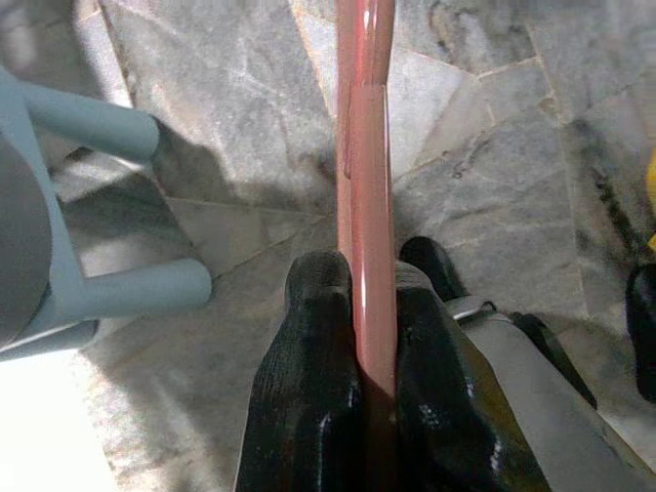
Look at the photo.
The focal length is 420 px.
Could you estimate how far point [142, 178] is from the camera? 0.689 meters
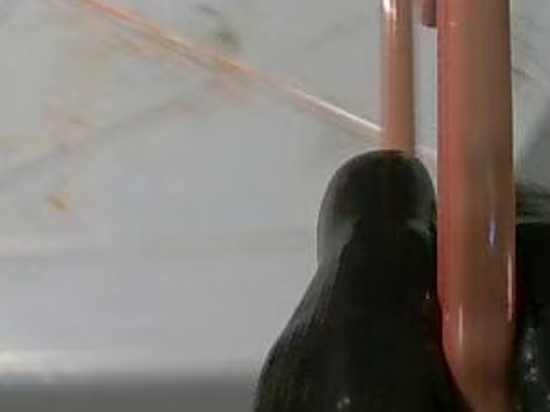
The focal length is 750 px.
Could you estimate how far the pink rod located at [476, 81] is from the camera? 0.067 meters
